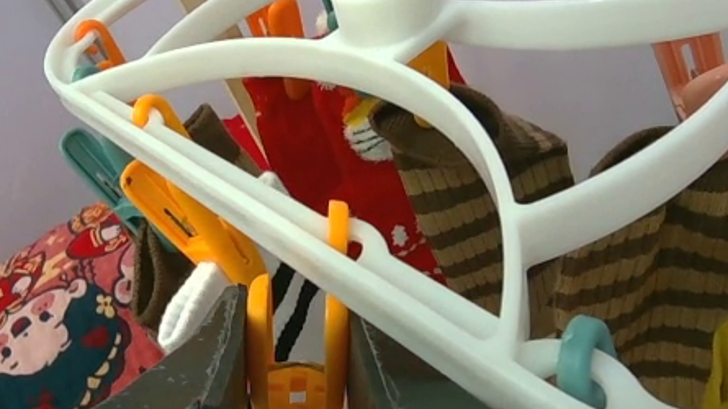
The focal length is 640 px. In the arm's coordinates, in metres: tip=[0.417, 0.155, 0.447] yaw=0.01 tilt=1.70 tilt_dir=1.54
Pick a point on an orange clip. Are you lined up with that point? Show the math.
Orange clip: pixel (275, 382)
Where the gripper would land if lowered vertically: (301, 308)
Offset right in the image ≈ -0.003 m
Offset up in the image ≈ -0.024 m
Image right, in the arm's axes = (cos(yaw), sin(yaw)) = (cos(0.01), sin(0.01)) = (1.000, 0.010)
Image up, in the arm's axes = (-sin(yaw), cos(yaw)) = (-0.010, 1.000)
Move = offset right · image right + offset up · image up = -0.003 · (1.000, 0.010) + (-0.024) · (-0.010, 1.000) = (-0.003, -0.024) m
New position = tip + move = (0.417, 0.155) + (-0.003, -0.024) = (0.414, 0.131) m
Length of the move = √((-0.003)² + (-0.024)²) = 0.024 m
Lined up (within 0.02 m)? 0.024 ≥ 0.02, so no
